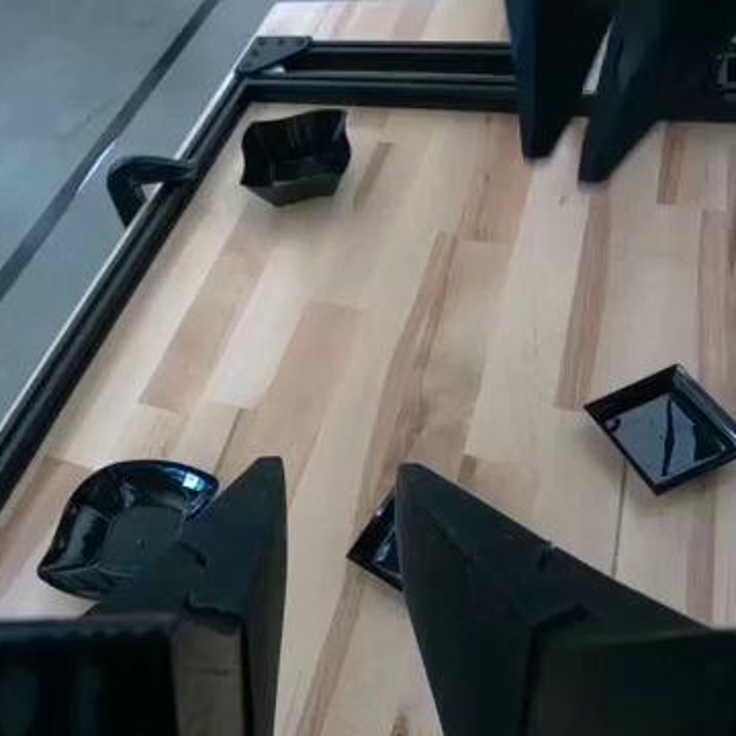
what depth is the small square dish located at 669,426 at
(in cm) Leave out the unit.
36.5
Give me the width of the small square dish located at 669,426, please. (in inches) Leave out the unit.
2.3
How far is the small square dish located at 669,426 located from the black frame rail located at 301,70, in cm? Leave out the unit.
47.7
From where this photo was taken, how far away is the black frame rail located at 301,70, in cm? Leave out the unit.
65.0
